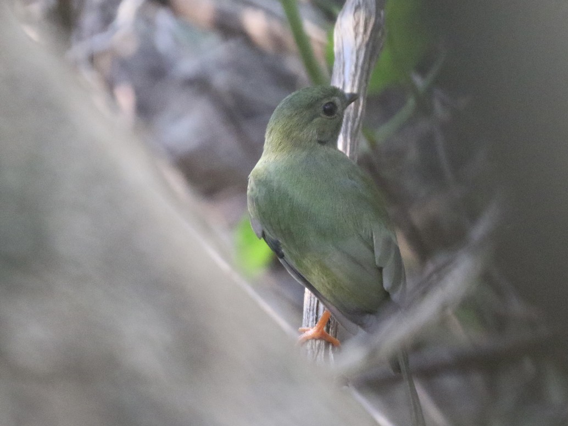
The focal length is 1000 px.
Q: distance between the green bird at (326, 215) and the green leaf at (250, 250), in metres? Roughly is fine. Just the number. 0.08
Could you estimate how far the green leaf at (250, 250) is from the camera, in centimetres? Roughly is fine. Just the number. 40
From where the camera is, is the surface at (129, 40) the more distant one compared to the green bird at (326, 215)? yes
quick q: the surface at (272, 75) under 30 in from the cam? yes
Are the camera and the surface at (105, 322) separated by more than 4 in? yes
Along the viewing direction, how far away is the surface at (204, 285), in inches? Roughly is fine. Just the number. 9
